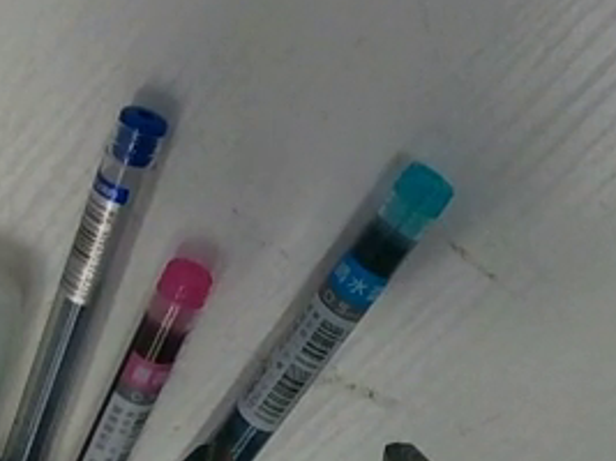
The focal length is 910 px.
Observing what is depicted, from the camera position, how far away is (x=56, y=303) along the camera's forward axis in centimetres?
17.5

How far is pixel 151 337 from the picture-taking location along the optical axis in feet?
0.568

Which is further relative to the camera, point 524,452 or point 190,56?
point 524,452

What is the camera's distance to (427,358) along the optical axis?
0.179 meters

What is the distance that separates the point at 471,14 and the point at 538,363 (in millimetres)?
69

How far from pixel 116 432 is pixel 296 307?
45mm

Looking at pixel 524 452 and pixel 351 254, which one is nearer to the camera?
pixel 351 254

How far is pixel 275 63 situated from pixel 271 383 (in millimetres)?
60

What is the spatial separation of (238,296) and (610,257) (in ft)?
0.230

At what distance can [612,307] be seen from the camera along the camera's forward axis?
0.172 metres

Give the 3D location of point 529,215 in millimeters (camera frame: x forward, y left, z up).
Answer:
(166, -40, 3)

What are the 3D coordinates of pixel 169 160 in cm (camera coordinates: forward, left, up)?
(16.5, 2.5, 1.2)

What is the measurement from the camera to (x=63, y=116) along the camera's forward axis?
6.42 inches

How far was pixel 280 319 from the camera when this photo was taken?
6.98 inches

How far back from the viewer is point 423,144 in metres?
0.161

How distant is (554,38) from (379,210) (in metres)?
0.042

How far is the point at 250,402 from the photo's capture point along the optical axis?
0.177 m

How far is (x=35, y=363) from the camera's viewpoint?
18.1cm

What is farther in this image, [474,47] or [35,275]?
[35,275]

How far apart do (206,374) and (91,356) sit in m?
0.023

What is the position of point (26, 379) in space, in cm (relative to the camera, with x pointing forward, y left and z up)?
(18.5, 5.8, -3.1)
